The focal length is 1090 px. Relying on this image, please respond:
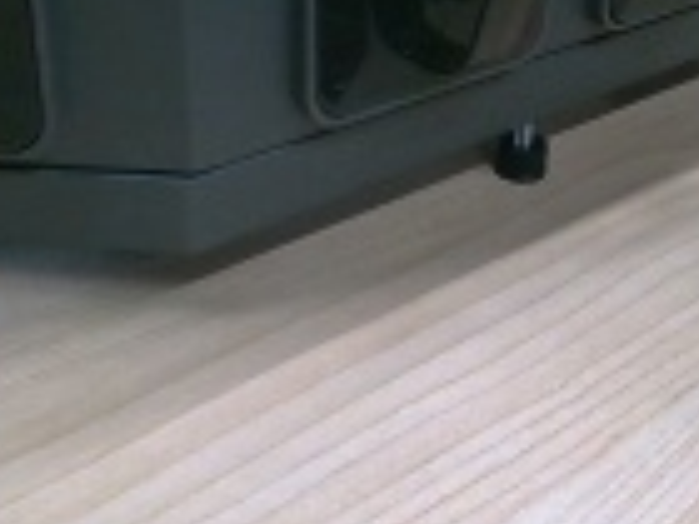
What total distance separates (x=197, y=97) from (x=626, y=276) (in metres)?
0.132

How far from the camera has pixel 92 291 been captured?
276 millimetres

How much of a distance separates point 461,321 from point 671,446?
6.2 cm

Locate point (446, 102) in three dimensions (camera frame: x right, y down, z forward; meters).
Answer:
(0.027, -0.044, 0.303)

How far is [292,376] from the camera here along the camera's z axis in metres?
0.253

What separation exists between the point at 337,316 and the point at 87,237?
65 mm

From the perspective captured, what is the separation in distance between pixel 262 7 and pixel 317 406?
0.090 meters

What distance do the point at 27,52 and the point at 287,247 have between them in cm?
9.5

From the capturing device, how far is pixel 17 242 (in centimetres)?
26.4

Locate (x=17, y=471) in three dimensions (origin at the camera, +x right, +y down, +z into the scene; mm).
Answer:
(-68, 43, 221)

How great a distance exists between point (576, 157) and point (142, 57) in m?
0.175

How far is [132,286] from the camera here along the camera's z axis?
280mm

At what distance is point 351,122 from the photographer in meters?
0.276

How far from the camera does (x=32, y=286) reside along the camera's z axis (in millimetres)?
277

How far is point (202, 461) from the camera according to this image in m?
0.228

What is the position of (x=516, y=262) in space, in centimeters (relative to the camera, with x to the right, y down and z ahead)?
(4.6, 0.0, 30.3)

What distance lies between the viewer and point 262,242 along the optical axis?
30.3 centimetres

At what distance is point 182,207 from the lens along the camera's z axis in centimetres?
25.5
